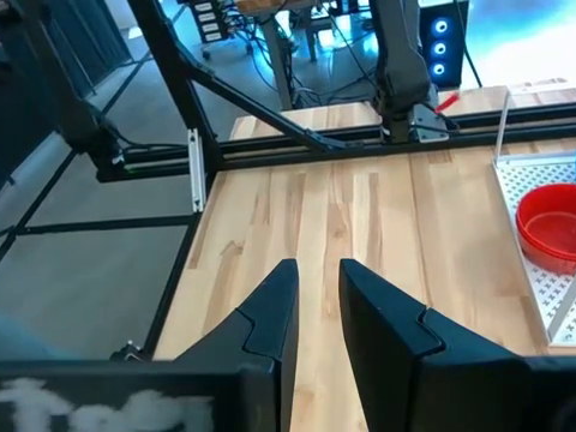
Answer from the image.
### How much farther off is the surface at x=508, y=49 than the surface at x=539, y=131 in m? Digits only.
1.77

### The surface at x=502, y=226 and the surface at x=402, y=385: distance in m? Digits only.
0.57

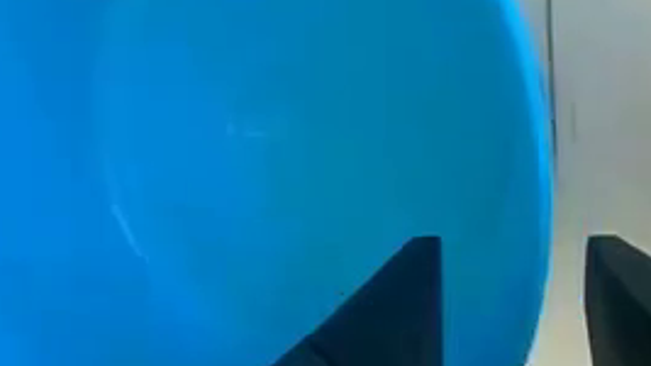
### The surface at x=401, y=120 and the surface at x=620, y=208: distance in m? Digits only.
0.04

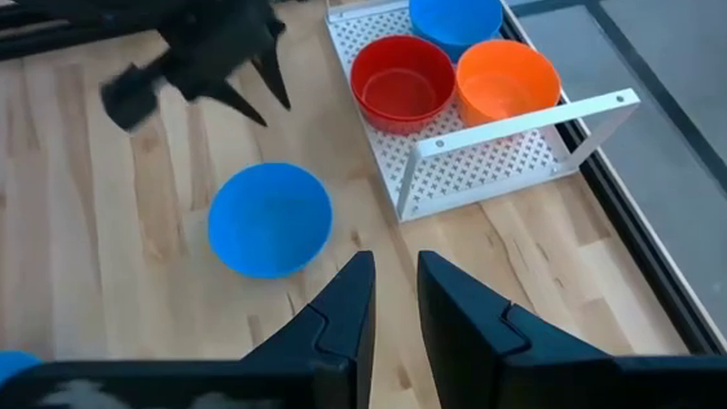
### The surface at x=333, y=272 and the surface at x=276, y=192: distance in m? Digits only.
0.11

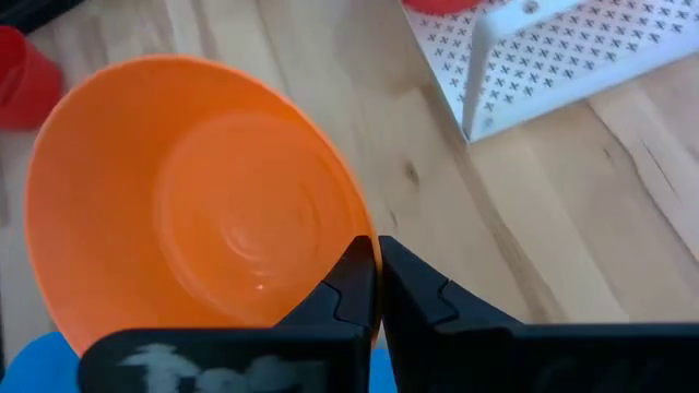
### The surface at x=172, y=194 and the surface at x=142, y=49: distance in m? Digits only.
0.33

